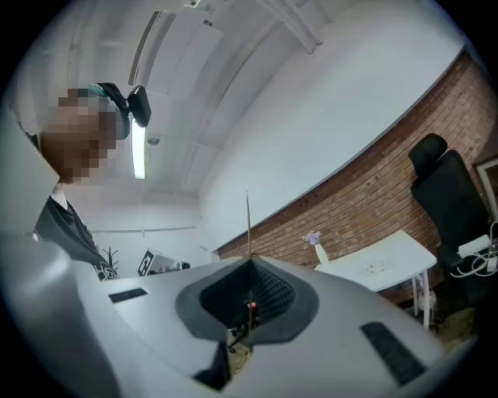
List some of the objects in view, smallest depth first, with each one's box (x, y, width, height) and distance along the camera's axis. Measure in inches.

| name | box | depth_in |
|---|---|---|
| white vase | [314, 243, 14, 22] | 35.0 |
| purple flower | [301, 231, 20, 15] | 36.0 |

